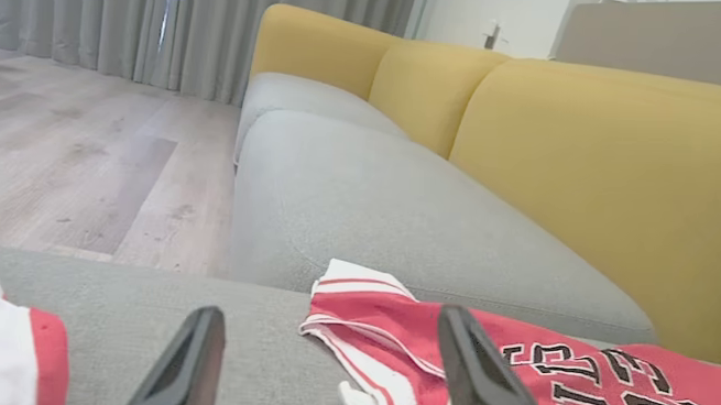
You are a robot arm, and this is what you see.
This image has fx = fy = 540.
What's the distance from my viewpoint to the spot at 603,396 in mm? 350 millimeters
Estimate the distance between the camera and the spot at 555,99. [mm] 1270 millimeters
Is distance camera to the spot at 658,302 smaller than 400 millimeters? No
